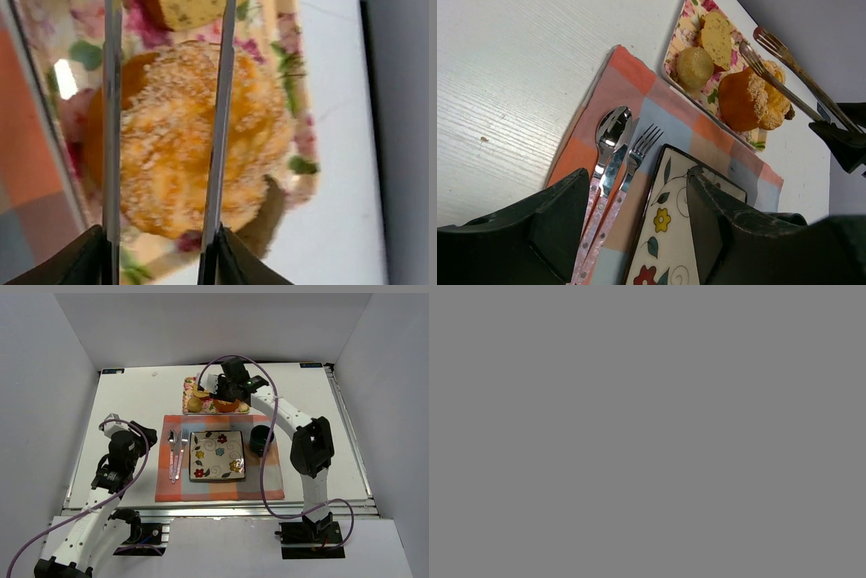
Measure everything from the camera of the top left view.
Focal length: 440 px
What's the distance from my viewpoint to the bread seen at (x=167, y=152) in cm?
It's roughly 24.2 centimeters from the lens.

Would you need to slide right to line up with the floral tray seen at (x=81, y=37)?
no

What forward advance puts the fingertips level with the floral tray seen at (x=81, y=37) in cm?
16.8 centimeters from the fingertips.

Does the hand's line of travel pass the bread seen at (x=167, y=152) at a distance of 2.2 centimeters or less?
no

